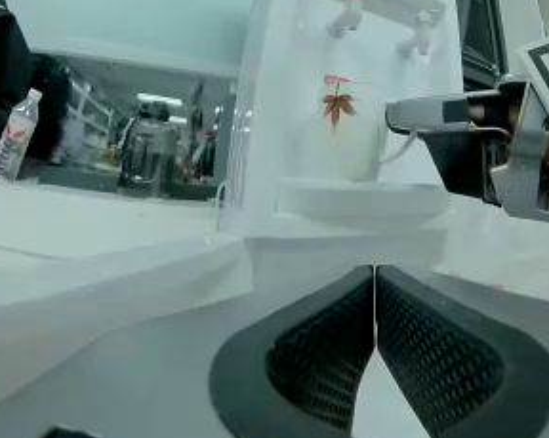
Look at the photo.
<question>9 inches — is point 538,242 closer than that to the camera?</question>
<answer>no</answer>
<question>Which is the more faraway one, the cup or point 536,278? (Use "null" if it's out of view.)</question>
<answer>Point 536,278 is further away.</answer>
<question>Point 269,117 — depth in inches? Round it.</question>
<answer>It's roughly 11 inches from the lens.</answer>
